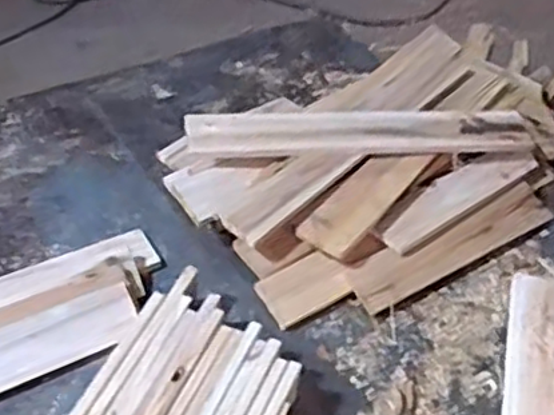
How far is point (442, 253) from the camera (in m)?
1.036
